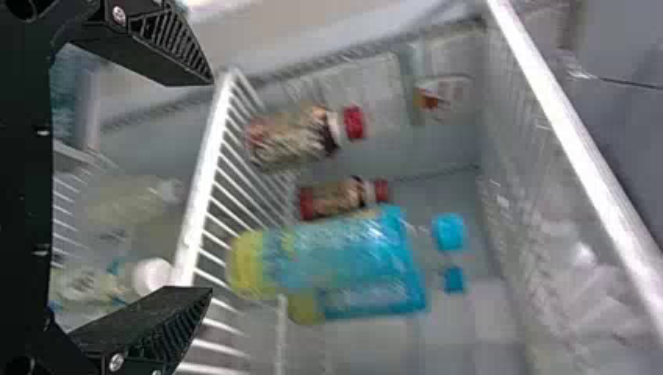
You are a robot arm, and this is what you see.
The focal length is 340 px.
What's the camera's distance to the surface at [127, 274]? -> 34.9 centimeters
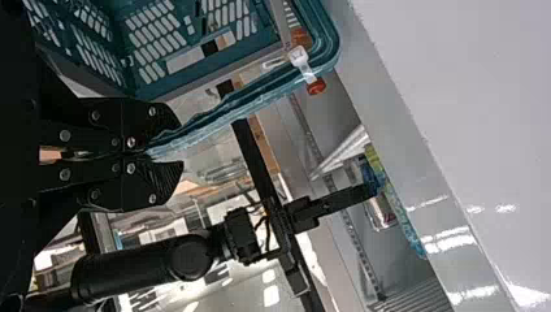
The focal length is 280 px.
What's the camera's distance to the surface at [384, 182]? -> 38.8 centimeters
